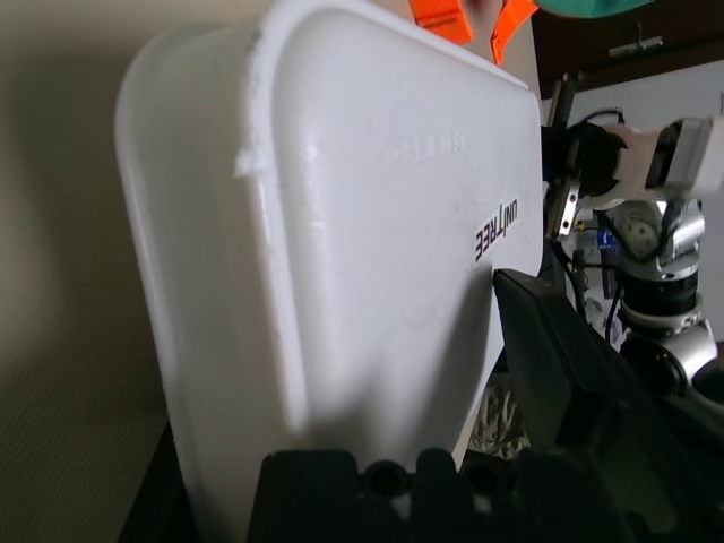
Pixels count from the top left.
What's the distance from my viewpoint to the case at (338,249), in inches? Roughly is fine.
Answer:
The camera is 3 inches from the case at (338,249).
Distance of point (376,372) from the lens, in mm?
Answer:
Close to 79 millimeters.
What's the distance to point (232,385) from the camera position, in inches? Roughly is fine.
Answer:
Around 3 inches.
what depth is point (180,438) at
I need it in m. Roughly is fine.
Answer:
Roughly 0.08 meters from the viewpoint.
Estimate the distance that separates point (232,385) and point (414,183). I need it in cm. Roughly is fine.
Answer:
Straight line: 5 centimeters.
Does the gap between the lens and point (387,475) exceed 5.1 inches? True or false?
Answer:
False
